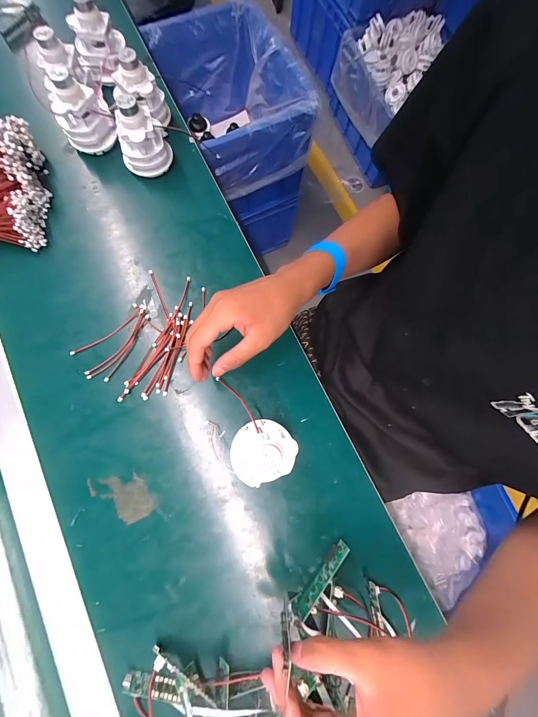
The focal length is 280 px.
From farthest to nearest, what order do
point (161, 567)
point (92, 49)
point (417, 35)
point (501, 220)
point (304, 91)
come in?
point (417, 35) → point (304, 91) → point (92, 49) → point (161, 567) → point (501, 220)

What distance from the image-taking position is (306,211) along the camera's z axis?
1300 millimetres

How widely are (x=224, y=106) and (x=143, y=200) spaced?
0.990 metres

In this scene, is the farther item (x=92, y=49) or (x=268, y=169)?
(x=268, y=169)

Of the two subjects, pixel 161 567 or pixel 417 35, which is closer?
pixel 161 567

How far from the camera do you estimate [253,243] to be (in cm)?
119.1

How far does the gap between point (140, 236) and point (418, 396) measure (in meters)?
0.416

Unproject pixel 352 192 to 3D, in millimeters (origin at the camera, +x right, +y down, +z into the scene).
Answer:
(405, -807, 1374)

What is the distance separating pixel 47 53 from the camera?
0.378m

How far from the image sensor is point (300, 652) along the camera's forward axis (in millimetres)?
222

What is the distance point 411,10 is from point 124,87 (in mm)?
1460

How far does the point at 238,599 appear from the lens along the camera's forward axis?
1.029ft

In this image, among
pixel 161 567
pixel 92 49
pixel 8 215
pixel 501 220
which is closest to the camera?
pixel 501 220

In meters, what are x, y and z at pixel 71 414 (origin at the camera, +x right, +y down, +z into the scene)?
(-0.240, 0.068, 0.343)

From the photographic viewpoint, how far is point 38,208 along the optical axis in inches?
15.37

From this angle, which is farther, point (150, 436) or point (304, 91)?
point (304, 91)

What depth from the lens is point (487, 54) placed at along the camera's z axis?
184 millimetres

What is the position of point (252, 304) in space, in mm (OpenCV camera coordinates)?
(-16, -51, 266)

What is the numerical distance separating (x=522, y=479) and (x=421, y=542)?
2.555 ft

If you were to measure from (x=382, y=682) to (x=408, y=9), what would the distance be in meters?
1.929

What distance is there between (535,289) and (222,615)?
16.51 inches

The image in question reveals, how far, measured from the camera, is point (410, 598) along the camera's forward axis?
1.070ft

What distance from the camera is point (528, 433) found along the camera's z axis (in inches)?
9.00
